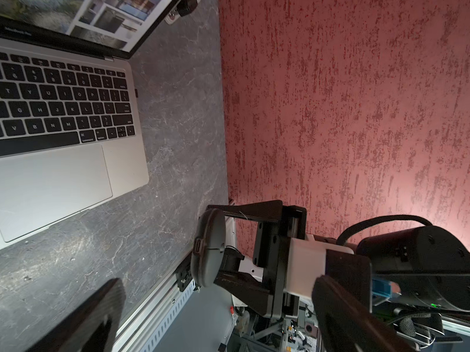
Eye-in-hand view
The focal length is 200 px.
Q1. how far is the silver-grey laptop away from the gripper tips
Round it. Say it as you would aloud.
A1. Eleven inches

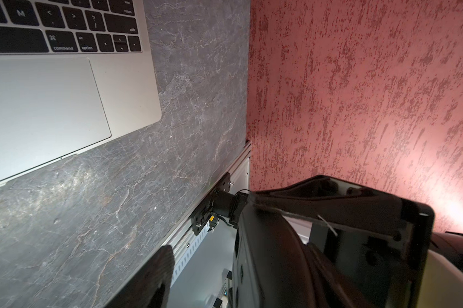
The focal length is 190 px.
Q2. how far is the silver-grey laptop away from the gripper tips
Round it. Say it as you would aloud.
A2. Nine inches

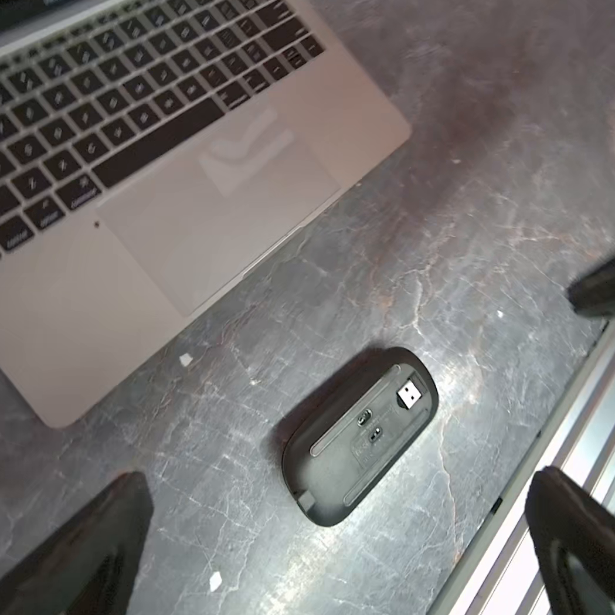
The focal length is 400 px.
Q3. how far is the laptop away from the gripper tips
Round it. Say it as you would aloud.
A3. Eleven inches

